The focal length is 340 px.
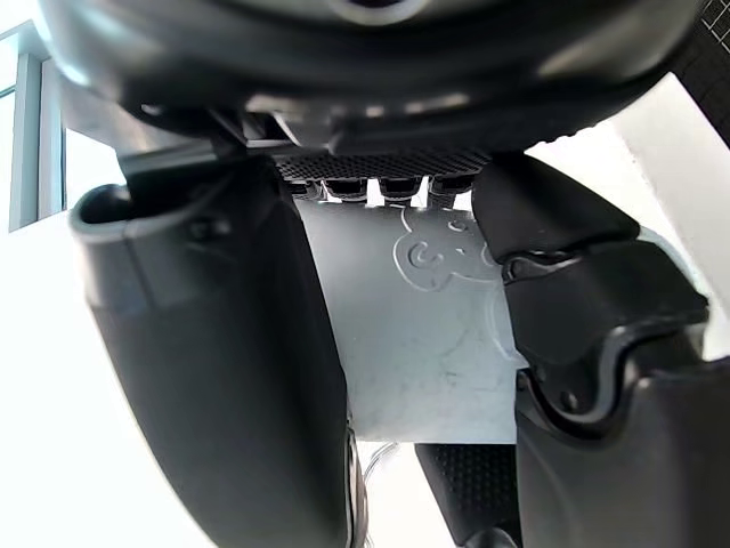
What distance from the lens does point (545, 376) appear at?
0.063 metres

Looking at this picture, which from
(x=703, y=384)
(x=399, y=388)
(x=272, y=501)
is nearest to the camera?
(x=703, y=384)

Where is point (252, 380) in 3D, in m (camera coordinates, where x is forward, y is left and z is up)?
(0.055, 0.019, -0.016)

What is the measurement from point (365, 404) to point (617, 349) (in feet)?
0.197

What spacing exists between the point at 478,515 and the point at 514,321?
6.0 centimetres

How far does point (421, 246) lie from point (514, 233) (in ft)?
0.103

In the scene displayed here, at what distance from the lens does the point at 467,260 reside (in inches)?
3.70

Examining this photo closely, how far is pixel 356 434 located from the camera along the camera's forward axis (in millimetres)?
94

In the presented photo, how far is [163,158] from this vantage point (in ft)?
0.162

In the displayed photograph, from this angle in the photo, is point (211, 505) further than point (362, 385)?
No

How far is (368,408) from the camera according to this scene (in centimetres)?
9.2

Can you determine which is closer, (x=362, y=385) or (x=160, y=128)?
(x=160, y=128)

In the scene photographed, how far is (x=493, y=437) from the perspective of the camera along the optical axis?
90mm

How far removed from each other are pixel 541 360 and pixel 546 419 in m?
0.010

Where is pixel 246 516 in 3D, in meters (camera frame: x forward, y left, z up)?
(0.065, 0.023, -0.045)

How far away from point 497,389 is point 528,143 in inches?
2.33

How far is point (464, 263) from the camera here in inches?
3.70

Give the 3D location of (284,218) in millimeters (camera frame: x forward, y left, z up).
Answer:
(60, 15, 11)

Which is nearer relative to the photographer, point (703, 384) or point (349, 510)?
point (703, 384)

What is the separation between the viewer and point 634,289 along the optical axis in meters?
0.052

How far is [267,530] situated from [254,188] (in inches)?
2.55

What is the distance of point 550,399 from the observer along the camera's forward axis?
63mm

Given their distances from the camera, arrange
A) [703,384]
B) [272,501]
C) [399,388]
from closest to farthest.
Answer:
[703,384] → [272,501] → [399,388]
